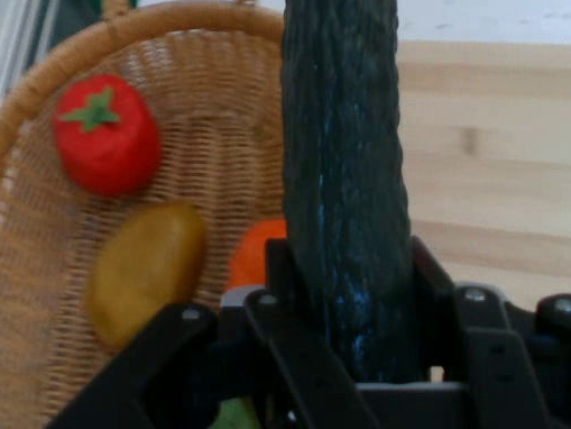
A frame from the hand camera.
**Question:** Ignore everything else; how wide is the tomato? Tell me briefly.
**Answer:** Close to 6.2cm.

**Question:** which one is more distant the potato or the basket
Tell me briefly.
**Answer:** My answer is the basket.

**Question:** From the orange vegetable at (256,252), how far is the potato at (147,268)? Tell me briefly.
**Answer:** Somewhere around 6.5cm.

